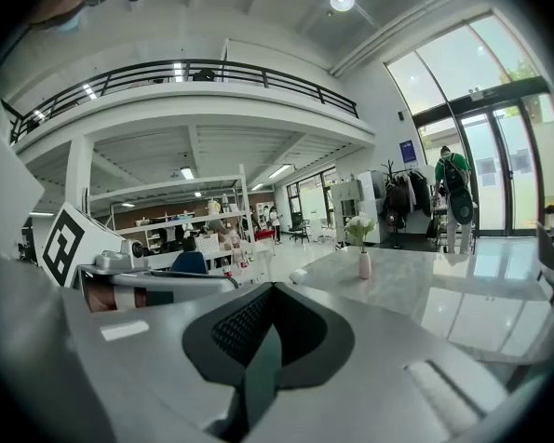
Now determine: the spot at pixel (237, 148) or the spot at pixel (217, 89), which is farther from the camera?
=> the spot at pixel (237, 148)
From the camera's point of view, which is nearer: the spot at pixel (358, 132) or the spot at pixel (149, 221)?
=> the spot at pixel (149, 221)
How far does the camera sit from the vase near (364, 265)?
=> around 0.58m
